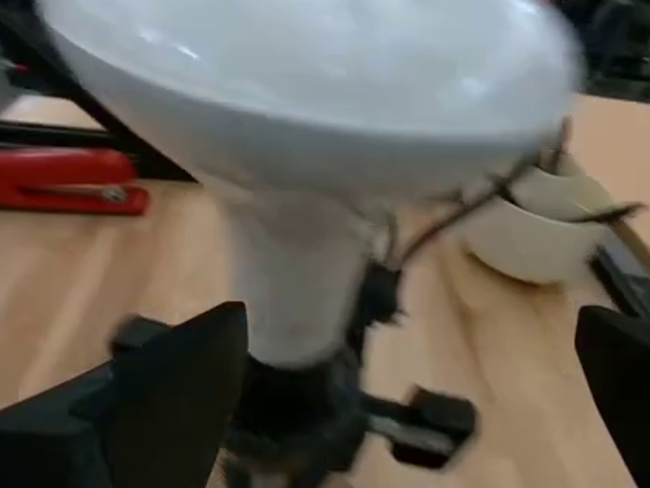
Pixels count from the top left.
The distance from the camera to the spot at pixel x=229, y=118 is 4 in.
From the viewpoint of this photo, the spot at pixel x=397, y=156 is 4 in away.
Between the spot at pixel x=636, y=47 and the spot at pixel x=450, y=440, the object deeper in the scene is the spot at pixel x=636, y=47.
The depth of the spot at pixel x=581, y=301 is 19 in.
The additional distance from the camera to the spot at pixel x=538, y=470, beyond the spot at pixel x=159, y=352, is 10 in.
